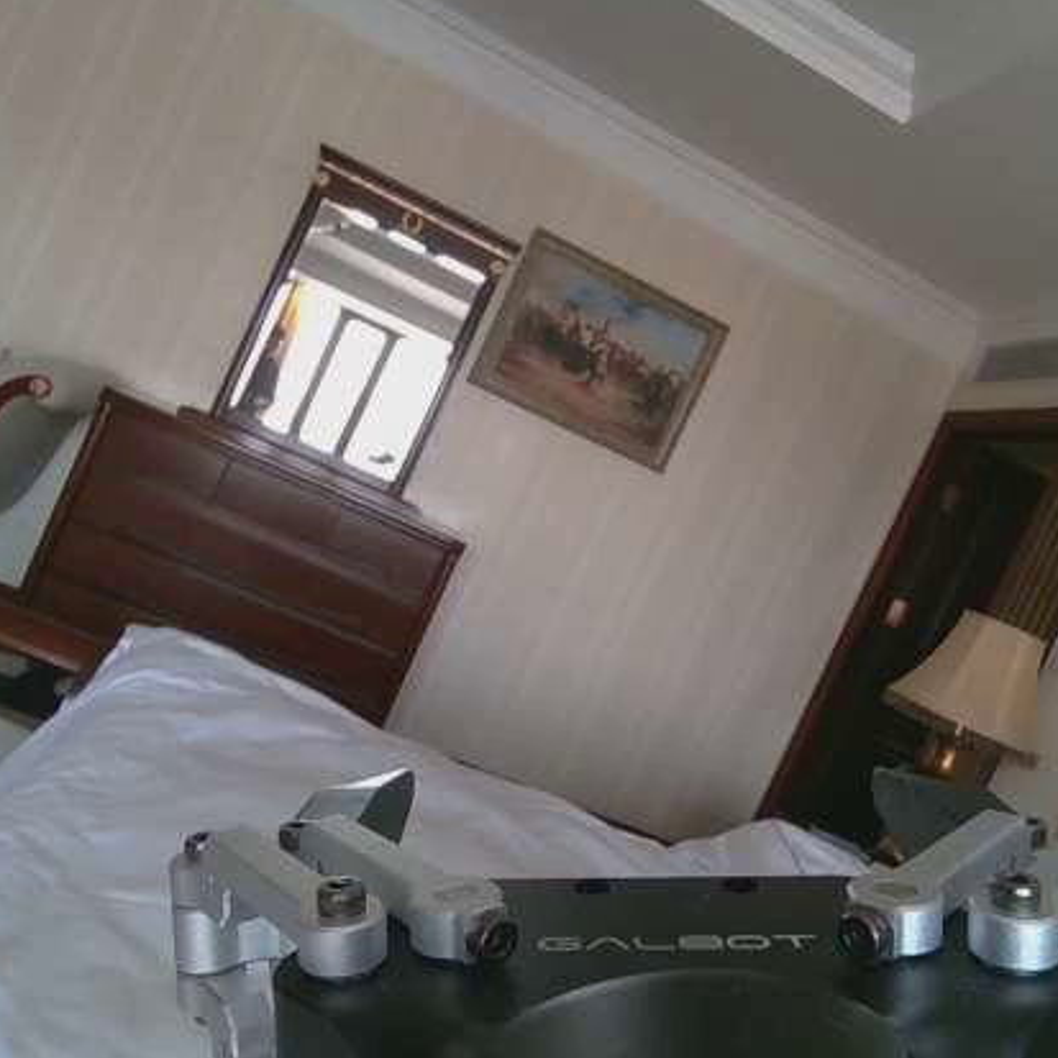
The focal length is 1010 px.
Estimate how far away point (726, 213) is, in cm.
355.5
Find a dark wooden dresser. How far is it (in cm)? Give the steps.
Pixel: (242, 549)
Edges: (66, 487), (422, 640)
Apparent size = √((422 − 66)² + (640 − 487)²) = 387 px
True size ≈ 109.5 cm
Depth = focal length × true size ÷ apparent size = 1010 × 109.5 ÷ 387 = 285.8 cm
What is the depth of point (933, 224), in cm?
323.9
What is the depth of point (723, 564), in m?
3.71
